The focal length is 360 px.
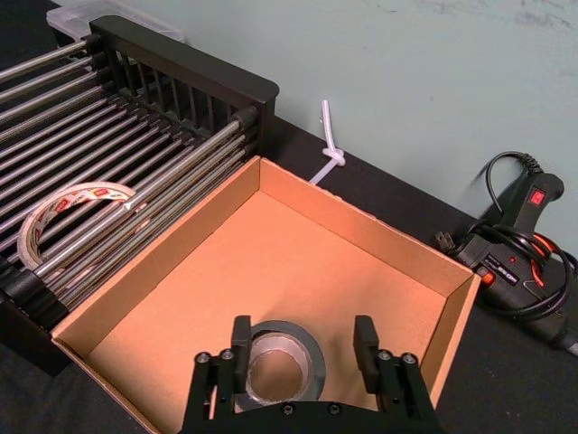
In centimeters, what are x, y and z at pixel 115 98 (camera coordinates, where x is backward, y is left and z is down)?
(-39.0, 19.5, -13.7)

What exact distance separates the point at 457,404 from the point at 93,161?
0.359m

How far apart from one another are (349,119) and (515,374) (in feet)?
0.859

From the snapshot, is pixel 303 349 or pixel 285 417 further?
pixel 303 349

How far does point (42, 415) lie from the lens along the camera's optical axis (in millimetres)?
209

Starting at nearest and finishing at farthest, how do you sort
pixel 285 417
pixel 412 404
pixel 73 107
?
pixel 285 417
pixel 412 404
pixel 73 107

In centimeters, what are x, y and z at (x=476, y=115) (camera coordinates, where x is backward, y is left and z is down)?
(-29.0, -15.2, -8.8)

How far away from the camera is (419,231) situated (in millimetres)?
321

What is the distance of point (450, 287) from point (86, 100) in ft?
1.296

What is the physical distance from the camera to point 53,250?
0.880 feet

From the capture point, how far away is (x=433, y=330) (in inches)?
10.31

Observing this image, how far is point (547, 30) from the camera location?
23.3 centimetres

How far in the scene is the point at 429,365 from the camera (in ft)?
0.742

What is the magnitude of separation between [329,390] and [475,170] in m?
0.228

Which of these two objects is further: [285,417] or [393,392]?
[393,392]

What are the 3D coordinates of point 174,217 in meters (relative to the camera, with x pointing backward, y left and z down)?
(-0.260, 0.085, -0.004)

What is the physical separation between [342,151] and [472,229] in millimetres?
150

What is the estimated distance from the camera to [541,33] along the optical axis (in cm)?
23.5

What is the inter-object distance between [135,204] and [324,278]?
14.9cm

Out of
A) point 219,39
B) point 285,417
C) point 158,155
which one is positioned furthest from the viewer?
point 219,39

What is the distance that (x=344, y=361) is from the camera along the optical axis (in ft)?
0.797

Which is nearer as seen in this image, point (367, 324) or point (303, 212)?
point (367, 324)

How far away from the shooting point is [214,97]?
1.004 ft
